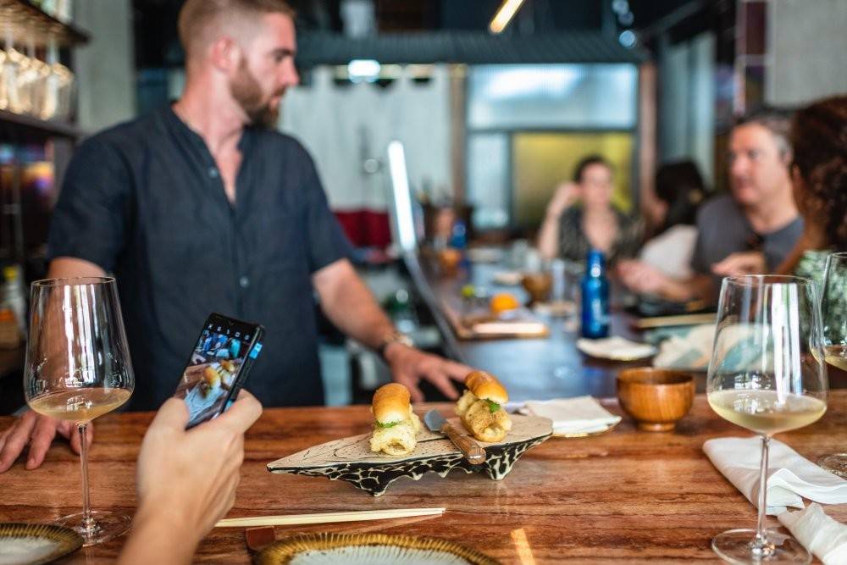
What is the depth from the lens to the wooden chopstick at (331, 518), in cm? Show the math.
Opposite edges: (216, 524), (446, 511)
Actual size across the view ≈ 28.1 cm
Size in the image = √((446 − 216)² + (524 − 511)²) = 230 px
Focal length ≈ 820 px
Distance = focal length × actual size ÷ size in the image = 820 × 28.1 ÷ 230 = 100.2 cm
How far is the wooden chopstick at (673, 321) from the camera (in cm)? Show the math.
Opposite edges: (631, 324), (716, 318)
Actual size across the view ≈ 26.3 cm
Size in the image = √((716 − 631)² + (324 − 318)²) = 85 px
Distance = focal length × actual size ÷ size in the image = 820 × 26.3 ÷ 85 = 253.7 cm
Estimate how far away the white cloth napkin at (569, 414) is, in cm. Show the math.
Opposite edges: (517, 410), (621, 418)
Actual size across the view ≈ 17.5 cm
Size in the image = √((621 − 517)² + (418 − 410)²) = 104 px
Distance = focal length × actual size ÷ size in the image = 820 × 17.5 ÷ 104 = 138.0 cm
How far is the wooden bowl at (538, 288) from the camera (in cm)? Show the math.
Opposite edges: (536, 273), (535, 304)
Actual size across the view ≈ 12.3 cm
Size in the image = √((536 − 535)² + (304 − 273)²) = 31 px
Distance = focal length × actual size ÷ size in the image = 820 × 12.3 ÷ 31 = 325.4 cm
